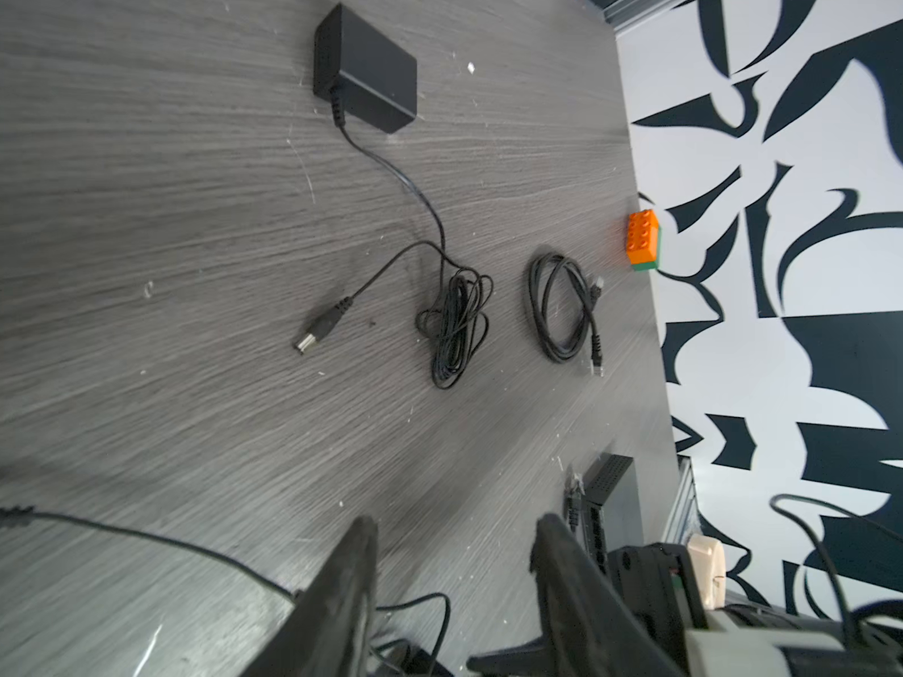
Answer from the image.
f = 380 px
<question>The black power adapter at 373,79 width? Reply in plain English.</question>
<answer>4.2cm wide.</answer>
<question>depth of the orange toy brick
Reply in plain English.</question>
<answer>It's 53.3cm away.</answer>
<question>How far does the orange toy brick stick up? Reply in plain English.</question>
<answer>It's 3.2cm tall.</answer>
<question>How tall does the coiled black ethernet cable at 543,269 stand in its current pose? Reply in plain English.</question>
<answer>I'd say 1.5cm.</answer>
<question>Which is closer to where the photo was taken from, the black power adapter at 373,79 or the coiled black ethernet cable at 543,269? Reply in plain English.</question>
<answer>The black power adapter.</answer>
